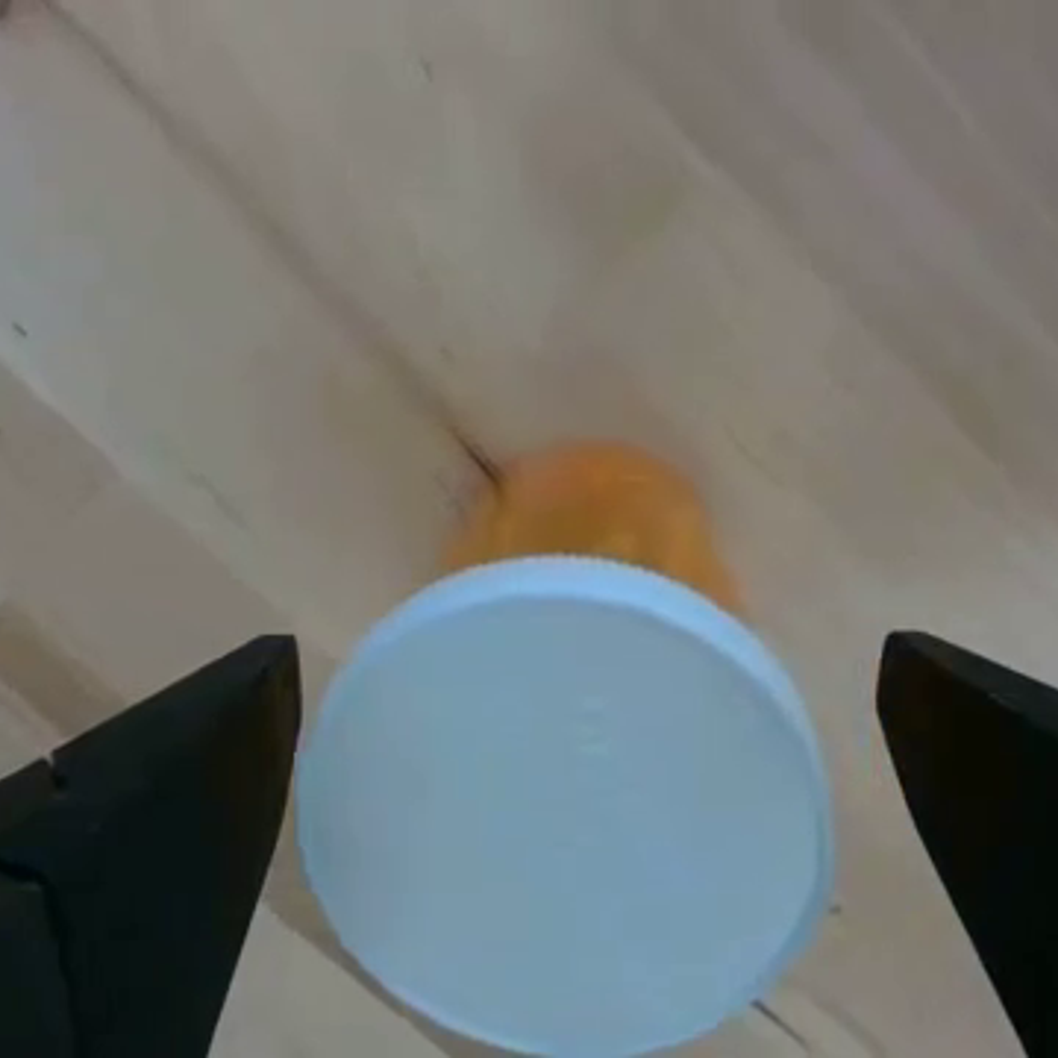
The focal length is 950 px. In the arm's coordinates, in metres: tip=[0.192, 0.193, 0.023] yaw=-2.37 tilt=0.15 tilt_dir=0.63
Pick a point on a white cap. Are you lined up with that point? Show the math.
White cap: pixel (565, 792)
Going straight down, the gripper lands at: (615, 683)
Offset right in the image ~ -0.003 m
Offset up in the image ~ 0.003 m
Image right, in the arm's axes = (cos(yaw), sin(yaw)) = (cos(-2.37), sin(-2.37)) = (-0.717, -0.697)
Image up, in the arm's axes = (-sin(yaw), cos(yaw)) = (0.697, -0.717)
Move = offset right * image right + offset up * image up = -0.003 * (-0.717, -0.697) + 0.003 * (0.697, -0.717) = (0.004, 0.000) m
Target = tip + move = (0.192, 0.193) + (0.004, 0.000) = (0.196, 0.193) m
Length of the move = sqrt(0.004**2 + 0.000**2) = 0.004 m
Lined up (within 0.02 m)? 0.004 < 0.02, so yes
